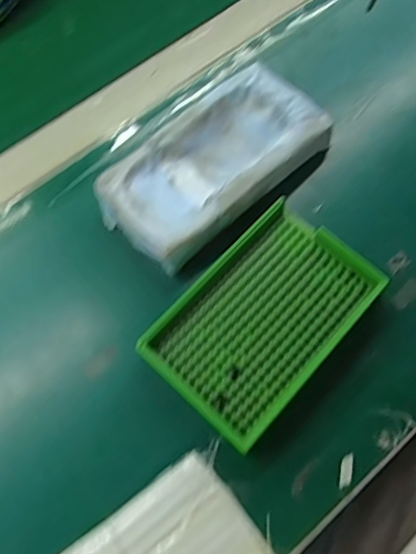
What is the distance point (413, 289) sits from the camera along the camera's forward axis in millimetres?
349

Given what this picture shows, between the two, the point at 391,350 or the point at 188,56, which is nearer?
the point at 391,350

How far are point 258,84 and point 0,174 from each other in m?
0.213

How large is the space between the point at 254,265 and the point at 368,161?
0.400ft

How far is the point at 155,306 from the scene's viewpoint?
36.1 centimetres

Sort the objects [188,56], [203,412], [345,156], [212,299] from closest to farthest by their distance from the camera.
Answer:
[203,412], [212,299], [345,156], [188,56]

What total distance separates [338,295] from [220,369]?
8.9cm

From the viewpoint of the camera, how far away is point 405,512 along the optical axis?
38.2cm

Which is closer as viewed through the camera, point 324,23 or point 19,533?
point 19,533

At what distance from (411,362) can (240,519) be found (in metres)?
0.142

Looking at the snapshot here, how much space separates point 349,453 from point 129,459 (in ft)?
0.436

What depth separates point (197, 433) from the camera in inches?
13.00

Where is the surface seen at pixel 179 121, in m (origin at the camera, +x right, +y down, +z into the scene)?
(-0.021, -0.112, 0.371)

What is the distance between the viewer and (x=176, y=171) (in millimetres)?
369

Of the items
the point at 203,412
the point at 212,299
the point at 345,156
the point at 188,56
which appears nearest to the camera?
the point at 203,412

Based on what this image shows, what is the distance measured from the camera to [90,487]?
12.84 inches

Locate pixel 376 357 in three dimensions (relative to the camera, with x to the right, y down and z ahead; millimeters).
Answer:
(108, 51, 335)

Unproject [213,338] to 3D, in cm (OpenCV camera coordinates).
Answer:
(0.4, 3.8, 33.5)

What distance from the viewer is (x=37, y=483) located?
1.075 feet

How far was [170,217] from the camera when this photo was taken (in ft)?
1.163

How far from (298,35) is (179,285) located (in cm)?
23.4

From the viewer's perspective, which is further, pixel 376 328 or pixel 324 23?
pixel 324 23

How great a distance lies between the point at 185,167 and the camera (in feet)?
1.215
